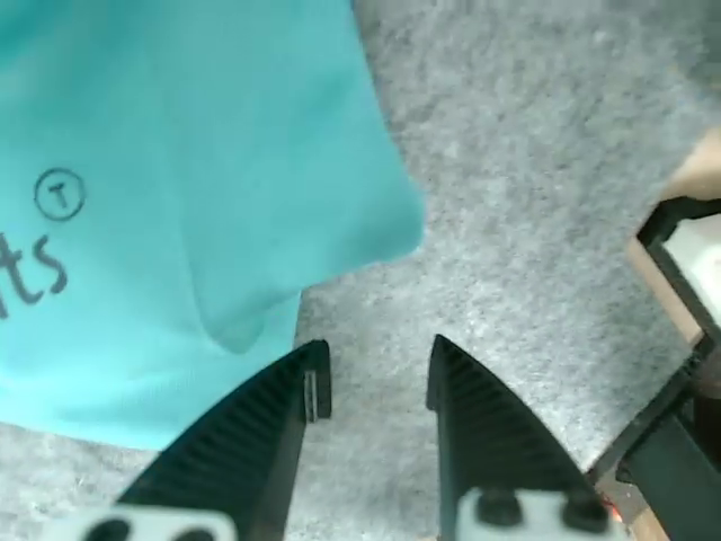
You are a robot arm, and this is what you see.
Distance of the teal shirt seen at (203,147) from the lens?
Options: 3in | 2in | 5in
5in
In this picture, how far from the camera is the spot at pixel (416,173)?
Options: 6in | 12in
6in
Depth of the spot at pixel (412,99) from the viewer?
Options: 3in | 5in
5in
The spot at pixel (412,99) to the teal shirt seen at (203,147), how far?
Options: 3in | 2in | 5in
2in
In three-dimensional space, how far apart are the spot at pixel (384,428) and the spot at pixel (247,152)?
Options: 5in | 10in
5in
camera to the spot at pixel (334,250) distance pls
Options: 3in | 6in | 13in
6in
